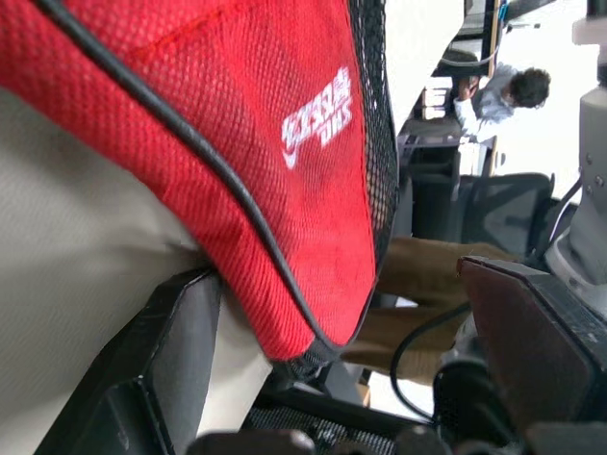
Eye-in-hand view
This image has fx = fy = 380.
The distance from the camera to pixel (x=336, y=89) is 0.123 m.
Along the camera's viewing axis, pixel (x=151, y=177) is 0.064 m out.
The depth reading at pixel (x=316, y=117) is 0.113 m.
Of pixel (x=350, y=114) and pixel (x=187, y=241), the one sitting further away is pixel (x=350, y=114).
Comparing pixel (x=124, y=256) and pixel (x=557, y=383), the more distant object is pixel (x=124, y=256).
